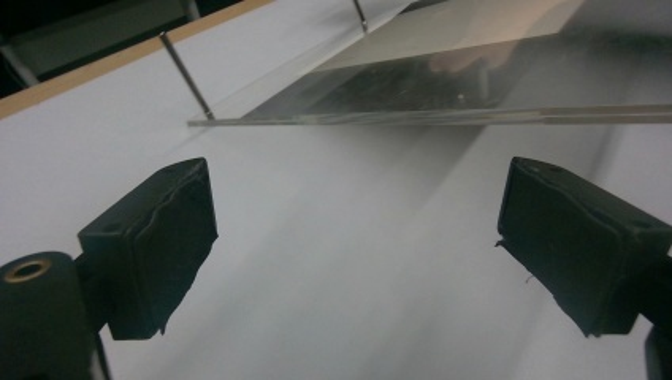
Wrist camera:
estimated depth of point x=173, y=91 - 0.324 m.
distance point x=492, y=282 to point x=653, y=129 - 0.189 m.
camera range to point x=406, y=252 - 0.184 m.
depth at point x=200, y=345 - 0.158 m.
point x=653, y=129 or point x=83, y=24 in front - Point x=653, y=129.
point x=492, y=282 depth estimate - 0.169 m.
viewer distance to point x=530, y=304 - 0.160 m.
